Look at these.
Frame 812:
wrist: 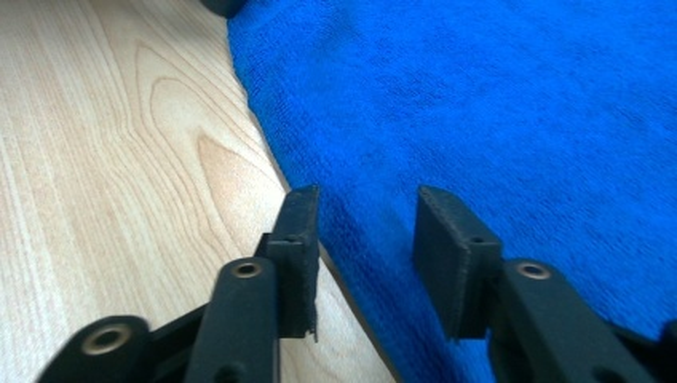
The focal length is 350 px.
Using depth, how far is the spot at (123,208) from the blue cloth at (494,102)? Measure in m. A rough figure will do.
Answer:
0.16 m
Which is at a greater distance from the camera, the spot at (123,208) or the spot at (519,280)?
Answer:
the spot at (123,208)
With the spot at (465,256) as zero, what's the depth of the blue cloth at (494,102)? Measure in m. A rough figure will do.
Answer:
0.08 m
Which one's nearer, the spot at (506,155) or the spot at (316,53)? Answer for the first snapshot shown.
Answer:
the spot at (506,155)
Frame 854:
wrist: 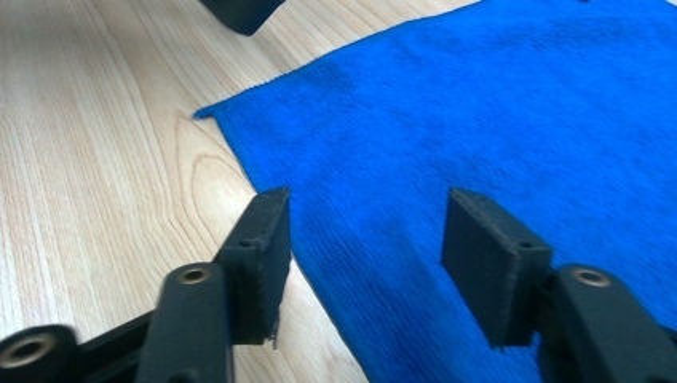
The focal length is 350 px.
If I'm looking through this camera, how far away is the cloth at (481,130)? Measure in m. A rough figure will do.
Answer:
0.16 m
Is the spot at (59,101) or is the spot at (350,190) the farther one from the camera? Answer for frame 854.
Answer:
the spot at (59,101)
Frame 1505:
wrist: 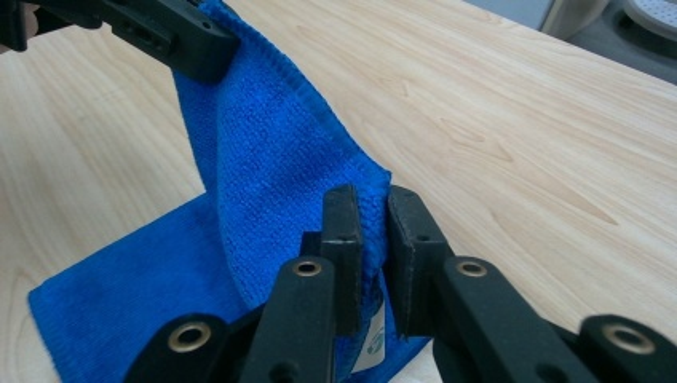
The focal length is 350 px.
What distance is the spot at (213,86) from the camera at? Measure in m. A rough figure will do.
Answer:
0.13 m
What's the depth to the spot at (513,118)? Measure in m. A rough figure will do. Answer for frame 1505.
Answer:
0.27 m
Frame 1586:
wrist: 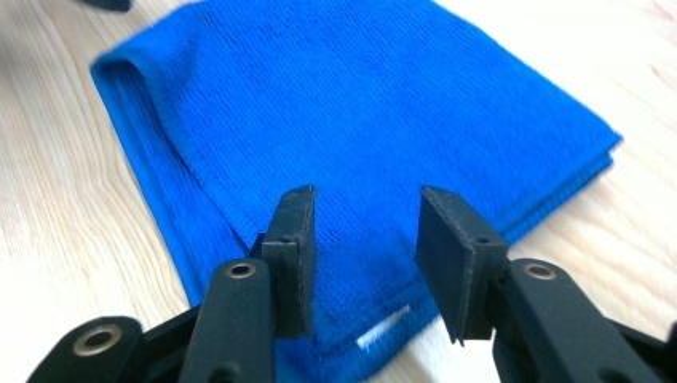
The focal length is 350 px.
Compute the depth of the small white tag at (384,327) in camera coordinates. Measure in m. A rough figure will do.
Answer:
0.11 m
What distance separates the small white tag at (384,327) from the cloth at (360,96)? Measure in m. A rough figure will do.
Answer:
0.09 m
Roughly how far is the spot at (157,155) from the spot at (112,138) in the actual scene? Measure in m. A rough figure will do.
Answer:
0.04 m
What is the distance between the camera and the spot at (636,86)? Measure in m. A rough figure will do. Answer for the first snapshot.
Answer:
0.16 m
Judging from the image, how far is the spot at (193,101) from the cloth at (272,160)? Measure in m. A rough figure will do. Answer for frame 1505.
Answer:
0.05 m
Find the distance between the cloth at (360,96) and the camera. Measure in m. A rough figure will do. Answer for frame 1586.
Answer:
0.15 m
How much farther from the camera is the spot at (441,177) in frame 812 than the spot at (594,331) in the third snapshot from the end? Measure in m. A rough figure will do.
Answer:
0.08 m
